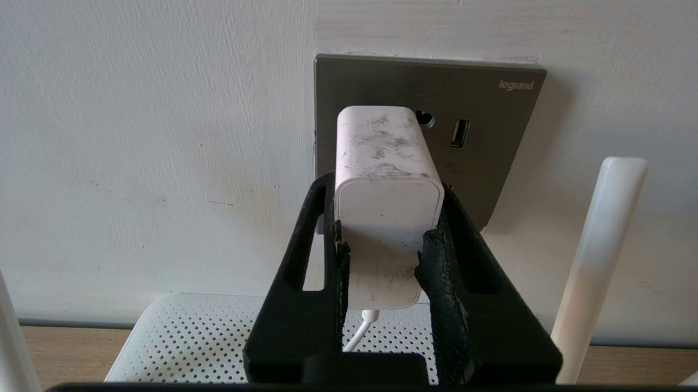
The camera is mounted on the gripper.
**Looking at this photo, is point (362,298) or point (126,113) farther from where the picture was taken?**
point (126,113)

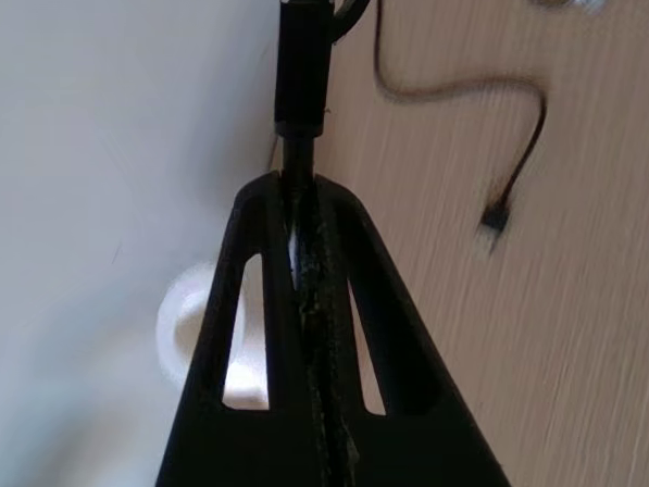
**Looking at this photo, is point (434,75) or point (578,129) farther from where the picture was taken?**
point (434,75)

